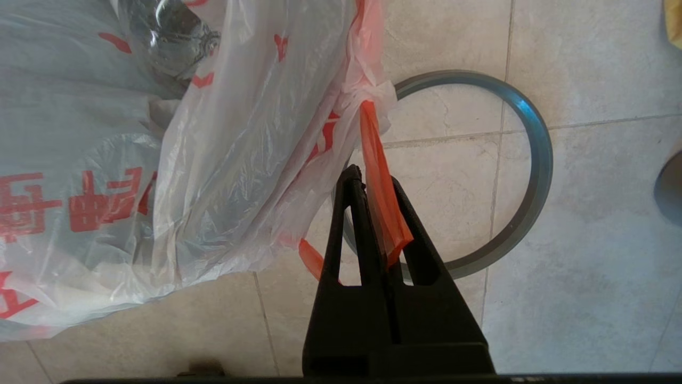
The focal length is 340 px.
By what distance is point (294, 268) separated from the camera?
16.98 inches

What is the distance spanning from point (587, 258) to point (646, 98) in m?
0.214

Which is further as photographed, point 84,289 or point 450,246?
point 450,246

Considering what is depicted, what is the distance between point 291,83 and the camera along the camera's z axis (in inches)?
3.55

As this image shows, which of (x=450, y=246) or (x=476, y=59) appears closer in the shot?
(x=476, y=59)

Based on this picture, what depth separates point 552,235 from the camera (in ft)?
1.468

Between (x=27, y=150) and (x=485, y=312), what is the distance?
1.712 feet

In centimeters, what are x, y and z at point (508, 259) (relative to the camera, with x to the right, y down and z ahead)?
(22.3, 8.9, 45.6)

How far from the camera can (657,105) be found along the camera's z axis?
38.7cm

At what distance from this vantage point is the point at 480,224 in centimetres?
43.2

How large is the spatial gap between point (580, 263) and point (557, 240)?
0.059 meters

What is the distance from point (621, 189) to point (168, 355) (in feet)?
2.095

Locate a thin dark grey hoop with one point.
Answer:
(535, 154)

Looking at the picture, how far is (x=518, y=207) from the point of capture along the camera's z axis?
42.7 centimetres

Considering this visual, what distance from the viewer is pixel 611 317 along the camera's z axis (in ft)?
1.684

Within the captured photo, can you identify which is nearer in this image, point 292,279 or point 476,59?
point 476,59

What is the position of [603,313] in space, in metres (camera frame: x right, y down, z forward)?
(0.395, 0.181, 0.508)

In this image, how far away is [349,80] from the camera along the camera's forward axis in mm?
104
